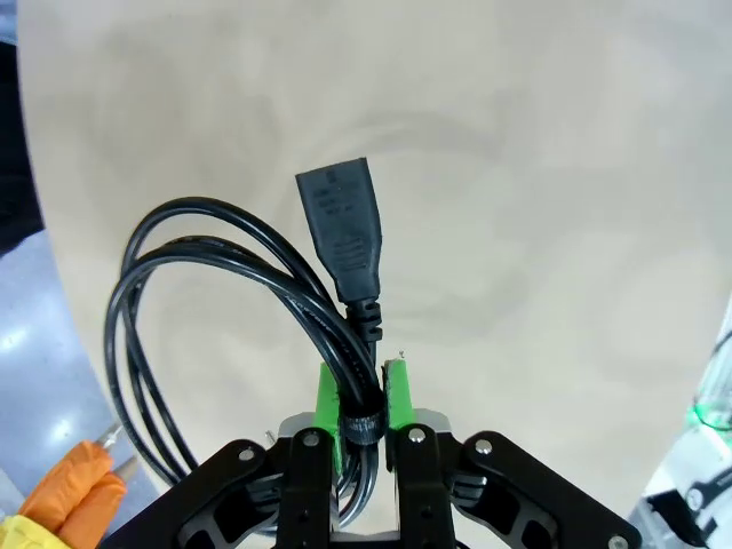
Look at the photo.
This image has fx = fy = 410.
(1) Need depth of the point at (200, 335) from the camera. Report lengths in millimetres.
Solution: 307
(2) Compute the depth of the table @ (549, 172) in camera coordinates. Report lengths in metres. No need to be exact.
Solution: 0.24
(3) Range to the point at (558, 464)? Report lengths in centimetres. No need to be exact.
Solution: 36
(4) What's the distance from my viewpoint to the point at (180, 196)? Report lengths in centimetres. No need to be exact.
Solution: 26
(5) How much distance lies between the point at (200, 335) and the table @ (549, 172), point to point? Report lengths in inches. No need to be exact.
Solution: 11
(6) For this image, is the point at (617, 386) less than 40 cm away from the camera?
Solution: Yes.
